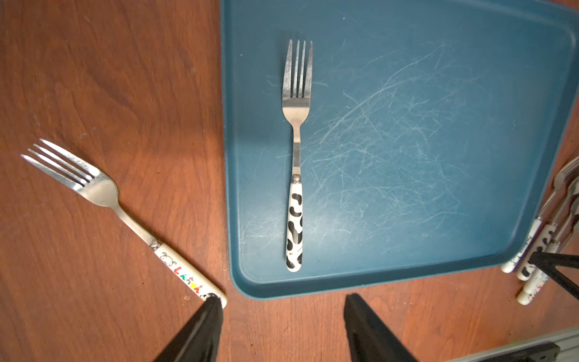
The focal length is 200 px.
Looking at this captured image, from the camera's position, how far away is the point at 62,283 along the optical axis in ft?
0.54

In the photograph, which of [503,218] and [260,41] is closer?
[260,41]

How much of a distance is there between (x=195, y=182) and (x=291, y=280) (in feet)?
0.42

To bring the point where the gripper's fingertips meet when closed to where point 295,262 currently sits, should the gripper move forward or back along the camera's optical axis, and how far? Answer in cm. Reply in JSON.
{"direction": "forward", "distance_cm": 9.3}

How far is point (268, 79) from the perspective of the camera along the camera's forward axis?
0.16 metres

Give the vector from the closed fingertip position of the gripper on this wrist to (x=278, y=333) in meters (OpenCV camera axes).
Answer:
(-0.009, 0.107, 0.131)

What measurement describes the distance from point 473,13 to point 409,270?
0.25 m

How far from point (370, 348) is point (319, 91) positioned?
0.16 meters

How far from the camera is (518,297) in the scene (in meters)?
0.31

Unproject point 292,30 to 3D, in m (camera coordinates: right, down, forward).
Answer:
(0.005, -0.107, 0.153)

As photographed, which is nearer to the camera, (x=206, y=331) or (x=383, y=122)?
(x=206, y=331)

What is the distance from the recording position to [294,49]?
0.15 m

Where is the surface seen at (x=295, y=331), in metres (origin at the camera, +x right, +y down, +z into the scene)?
(0.010, 0.158, 0.231)

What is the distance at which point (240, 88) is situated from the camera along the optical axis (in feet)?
0.51

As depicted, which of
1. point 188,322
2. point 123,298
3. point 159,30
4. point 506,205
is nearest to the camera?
point 188,322

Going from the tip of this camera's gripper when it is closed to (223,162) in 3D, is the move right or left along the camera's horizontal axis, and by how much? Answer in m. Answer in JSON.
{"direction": "left", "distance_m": 0.052}

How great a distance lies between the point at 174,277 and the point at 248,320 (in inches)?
3.47

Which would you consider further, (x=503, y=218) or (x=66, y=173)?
(x=503, y=218)

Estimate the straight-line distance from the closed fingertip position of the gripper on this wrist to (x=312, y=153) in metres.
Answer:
0.11

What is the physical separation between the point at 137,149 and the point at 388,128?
211 millimetres

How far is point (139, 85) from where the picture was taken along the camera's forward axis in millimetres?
143

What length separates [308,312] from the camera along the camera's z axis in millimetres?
228

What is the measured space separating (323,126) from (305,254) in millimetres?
117

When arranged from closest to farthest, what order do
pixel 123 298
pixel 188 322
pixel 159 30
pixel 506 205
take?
1. pixel 188 322
2. pixel 159 30
3. pixel 123 298
4. pixel 506 205

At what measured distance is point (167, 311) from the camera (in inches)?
7.49

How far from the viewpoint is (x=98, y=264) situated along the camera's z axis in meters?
0.17

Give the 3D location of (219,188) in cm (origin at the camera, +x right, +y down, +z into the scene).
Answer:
(-5.8, 0.4, 17.3)
